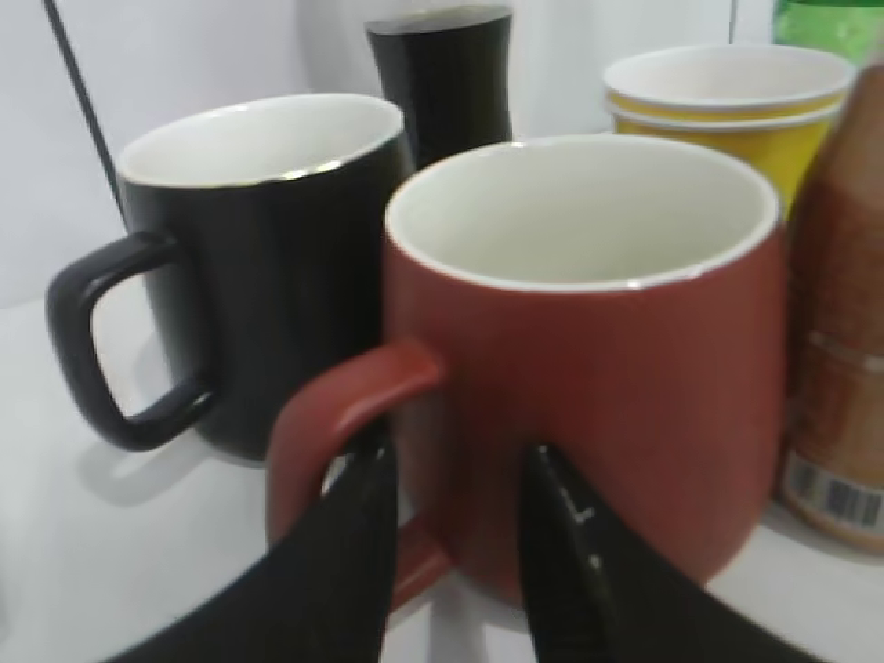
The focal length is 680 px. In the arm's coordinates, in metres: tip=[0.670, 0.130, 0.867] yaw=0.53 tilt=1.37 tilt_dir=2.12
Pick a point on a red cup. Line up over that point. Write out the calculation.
Red cup: pixel (594, 373)
Where the gripper would land: (474, 648)
Gap right in the picture ≈ 0.025 m
Gap up in the picture ≈ 0.005 m
Picture right, in the arm's axes = (cos(yaw), sin(yaw)) = (cos(0.53), sin(0.53)) = (0.863, 0.506)
Picture up, in the arm's axes = (-sin(yaw), cos(yaw)) = (-0.506, 0.863)
Move = gap right × picture right + gap up × picture up = 0.025 × (0.863, 0.506) + 0.005 × (-0.506, 0.863) = (0.019, 0.017) m
New position = tip + move = (0.670, 0.130) + (0.019, 0.017) = (0.689, 0.147) m
Distance to move = √(0.019² + 0.017²) = 0.025 m
Lined up before moving (within 0.02 m)? 0.025 ≥ 0.02, so no
